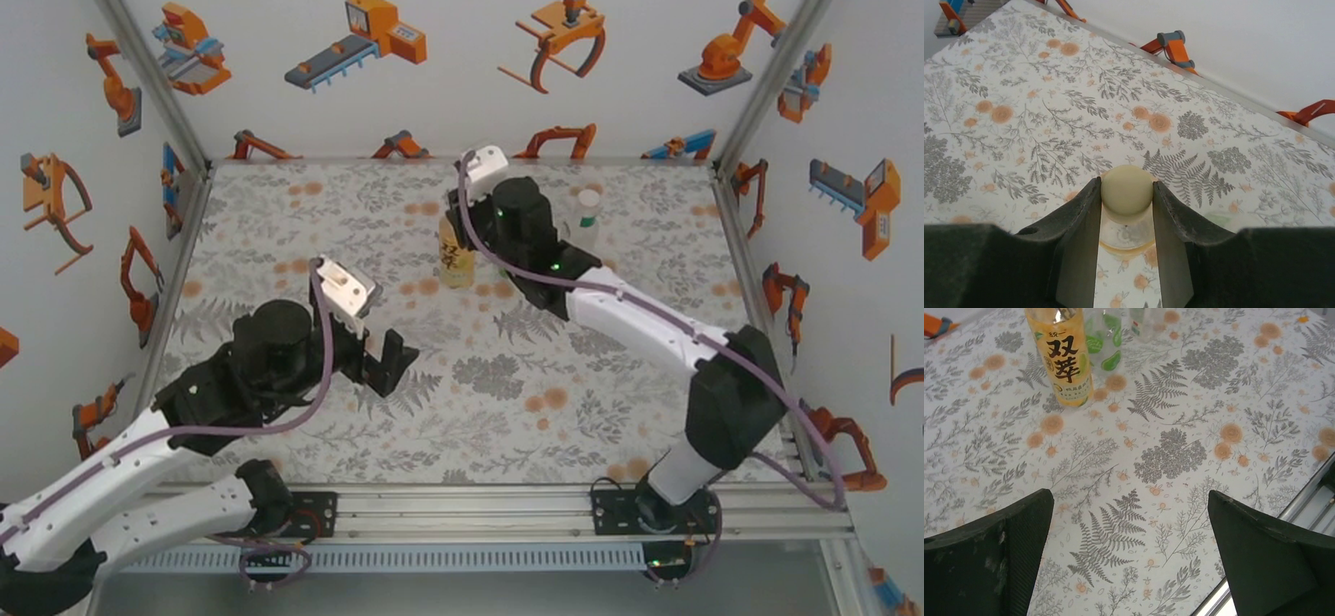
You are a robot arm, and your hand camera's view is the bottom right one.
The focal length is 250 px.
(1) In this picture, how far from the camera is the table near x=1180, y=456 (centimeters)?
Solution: approximately 44 centimeters
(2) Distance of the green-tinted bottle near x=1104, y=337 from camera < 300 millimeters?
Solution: no
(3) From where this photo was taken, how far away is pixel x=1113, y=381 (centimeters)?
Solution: approximately 49 centimeters
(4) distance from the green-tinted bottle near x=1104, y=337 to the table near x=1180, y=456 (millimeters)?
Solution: approximately 236 millimeters
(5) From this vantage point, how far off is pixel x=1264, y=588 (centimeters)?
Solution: approximately 9 centimeters
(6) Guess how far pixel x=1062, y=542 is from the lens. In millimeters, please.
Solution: approximately 387 millimeters
